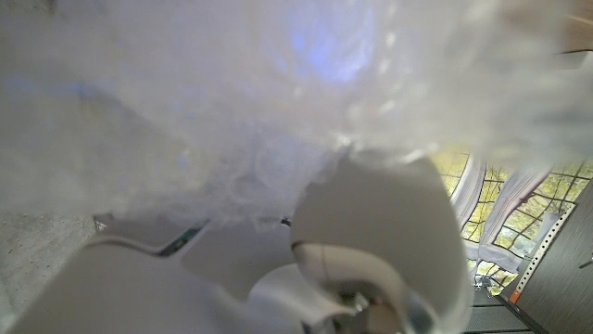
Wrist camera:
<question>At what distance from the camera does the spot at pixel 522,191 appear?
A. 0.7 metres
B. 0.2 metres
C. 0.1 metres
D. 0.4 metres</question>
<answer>A.</answer>
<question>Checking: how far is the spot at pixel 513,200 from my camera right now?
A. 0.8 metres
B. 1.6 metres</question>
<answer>A.</answer>
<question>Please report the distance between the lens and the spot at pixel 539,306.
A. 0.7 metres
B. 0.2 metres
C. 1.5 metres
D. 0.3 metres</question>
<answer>C.</answer>
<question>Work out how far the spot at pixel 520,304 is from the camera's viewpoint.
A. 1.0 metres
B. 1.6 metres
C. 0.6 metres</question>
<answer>B.</answer>
